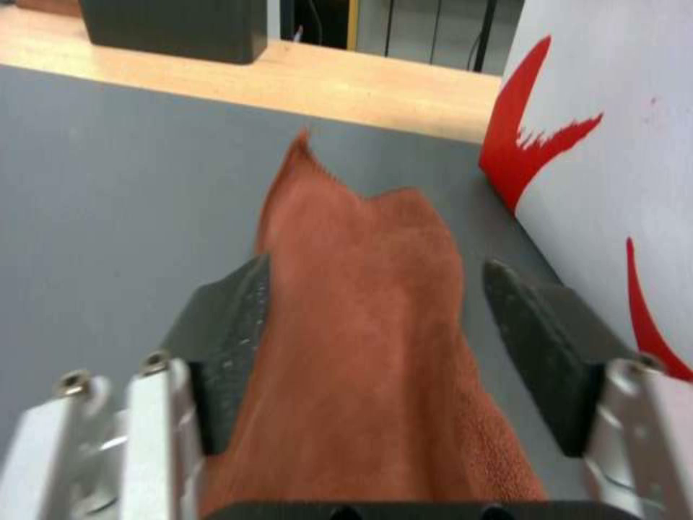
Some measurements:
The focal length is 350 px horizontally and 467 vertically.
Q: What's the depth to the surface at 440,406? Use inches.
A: 5.4 inches.
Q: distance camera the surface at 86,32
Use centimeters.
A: 52.2 centimeters.
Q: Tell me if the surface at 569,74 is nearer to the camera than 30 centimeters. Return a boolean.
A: True
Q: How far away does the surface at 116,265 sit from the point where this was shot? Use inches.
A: 8.0 inches.
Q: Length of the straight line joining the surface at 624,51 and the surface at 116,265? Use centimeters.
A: 27.5 centimeters.
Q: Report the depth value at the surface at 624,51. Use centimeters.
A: 15.9 centimeters.
